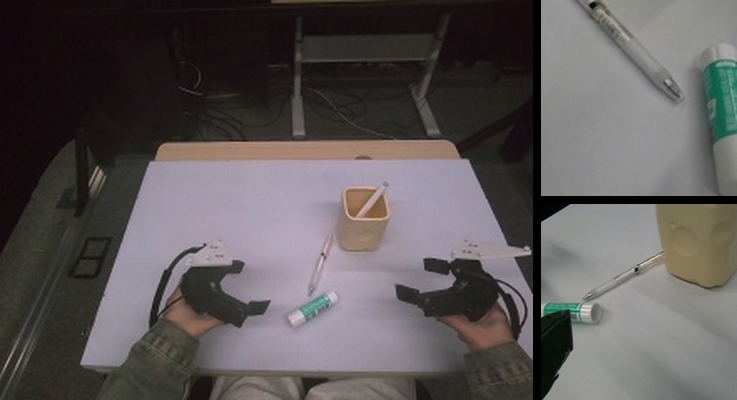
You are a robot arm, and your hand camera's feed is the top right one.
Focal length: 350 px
<question>What is the distance between the camera and point (686, 156)?
(A) 19.6 centimetres
(B) 9.4 centimetres</question>
<answer>A</answer>
<question>If I'm looking through this camera, how far away is point (561, 99)?
(A) 20.3 centimetres
(B) 10.7 centimetres
(C) 5.7 centimetres
(D) 3.0 centimetres</question>
<answer>A</answer>
<question>Hey, which is nearer the camera, point (683, 104) or point (583, 155)?
(A) point (583, 155)
(B) point (683, 104)</question>
<answer>A</answer>
